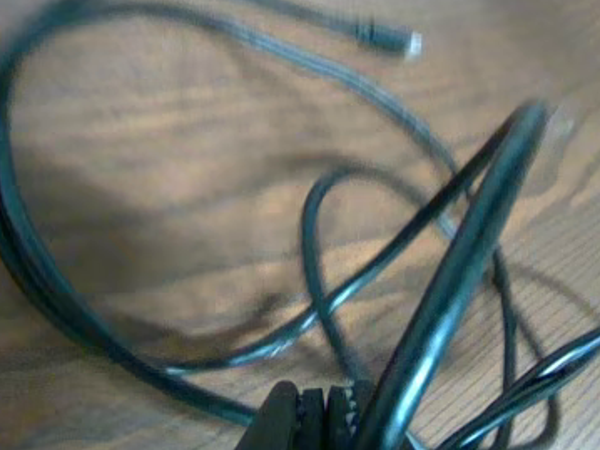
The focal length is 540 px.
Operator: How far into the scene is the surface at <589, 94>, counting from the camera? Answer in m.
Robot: 0.338
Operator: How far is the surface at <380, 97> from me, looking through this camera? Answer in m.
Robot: 0.225
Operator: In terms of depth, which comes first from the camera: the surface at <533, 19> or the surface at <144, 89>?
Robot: surface at <144, 89>
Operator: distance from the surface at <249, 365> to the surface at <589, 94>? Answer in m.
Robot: 0.297
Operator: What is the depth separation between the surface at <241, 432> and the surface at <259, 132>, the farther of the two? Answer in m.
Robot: 0.035
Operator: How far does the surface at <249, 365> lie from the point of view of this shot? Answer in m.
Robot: 0.158
